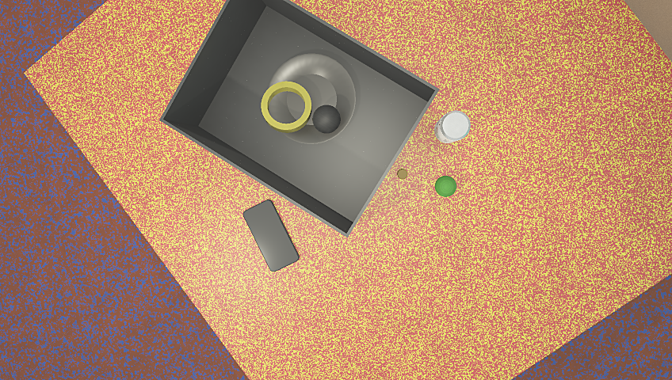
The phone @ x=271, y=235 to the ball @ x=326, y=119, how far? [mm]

From the phone @ x=271, y=235 to the ball @ x=326, y=119 it is 276 mm.

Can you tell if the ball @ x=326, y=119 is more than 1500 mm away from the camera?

No

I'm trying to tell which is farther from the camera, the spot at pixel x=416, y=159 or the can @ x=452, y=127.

Ranking the spot at pixel x=416, y=159 and the can @ x=452, y=127 by depth, the farther comes out as the spot at pixel x=416, y=159.

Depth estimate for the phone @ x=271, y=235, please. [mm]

Along the camera's viewing axis, the phone @ x=271, y=235 is 1069 mm out.

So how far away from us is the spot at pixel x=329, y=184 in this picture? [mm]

From the lens, the spot at pixel x=329, y=184 is about 1055 mm away.

